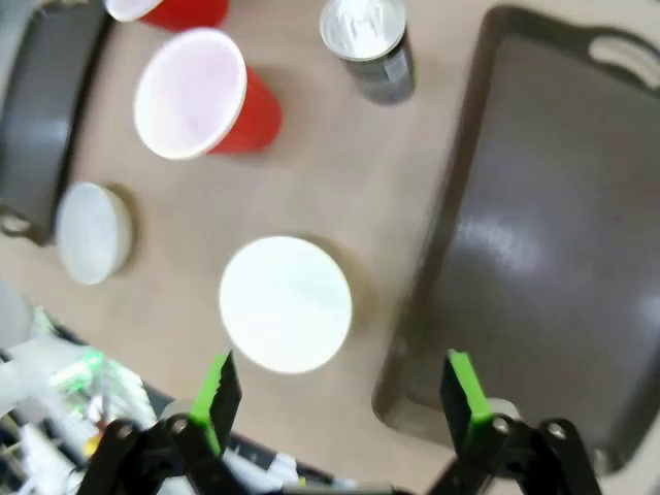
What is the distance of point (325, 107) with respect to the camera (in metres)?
0.301

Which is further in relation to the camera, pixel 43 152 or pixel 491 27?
pixel 43 152

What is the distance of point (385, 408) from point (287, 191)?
0.209 m

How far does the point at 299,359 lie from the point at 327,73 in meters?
0.244

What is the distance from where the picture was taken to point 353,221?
1.006 ft

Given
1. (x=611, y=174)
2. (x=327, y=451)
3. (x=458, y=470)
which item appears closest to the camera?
(x=458, y=470)

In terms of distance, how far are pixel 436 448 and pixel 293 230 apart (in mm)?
237

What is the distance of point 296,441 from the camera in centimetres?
35.3

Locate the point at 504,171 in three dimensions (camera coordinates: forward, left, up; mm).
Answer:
(266, -141, 68)

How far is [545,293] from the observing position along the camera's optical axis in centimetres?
26.6

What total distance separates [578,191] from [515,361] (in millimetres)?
149

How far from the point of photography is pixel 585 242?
248mm

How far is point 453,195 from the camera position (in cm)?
27.6

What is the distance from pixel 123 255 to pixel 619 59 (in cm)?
51.8

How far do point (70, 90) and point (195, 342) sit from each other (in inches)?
14.28

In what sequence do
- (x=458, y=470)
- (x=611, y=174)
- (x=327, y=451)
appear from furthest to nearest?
1. (x=327, y=451)
2. (x=611, y=174)
3. (x=458, y=470)

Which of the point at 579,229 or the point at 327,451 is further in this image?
the point at 327,451

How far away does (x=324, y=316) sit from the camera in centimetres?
29.9

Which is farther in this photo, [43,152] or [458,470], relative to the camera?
[43,152]

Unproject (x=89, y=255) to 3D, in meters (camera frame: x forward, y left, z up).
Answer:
(0.371, 0.266, 0.004)

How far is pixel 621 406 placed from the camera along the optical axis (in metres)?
0.247

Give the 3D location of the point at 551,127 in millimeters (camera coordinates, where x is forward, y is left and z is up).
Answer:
(246, -179, 103)

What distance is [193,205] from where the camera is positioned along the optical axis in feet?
1.162
